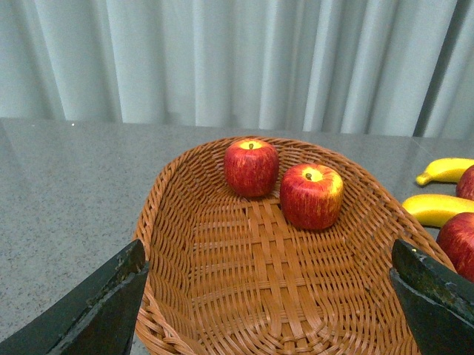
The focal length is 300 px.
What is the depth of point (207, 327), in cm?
22.4
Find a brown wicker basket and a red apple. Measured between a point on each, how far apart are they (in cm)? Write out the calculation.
Brown wicker basket: pixel (242, 282), depth ≈ 26.4 cm
Red apple: pixel (250, 159), depth ≈ 33.9 cm
Gap in the image plane ≈ 11.7 cm
Depth gap = 33.9 - 26.4 = 7.5 cm
Straight-line distance = √(gap in the image plane² + depth gap²) = √(11.7² + 7.5²) = 13.9 cm
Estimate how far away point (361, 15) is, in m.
0.57
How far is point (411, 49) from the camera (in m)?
0.57
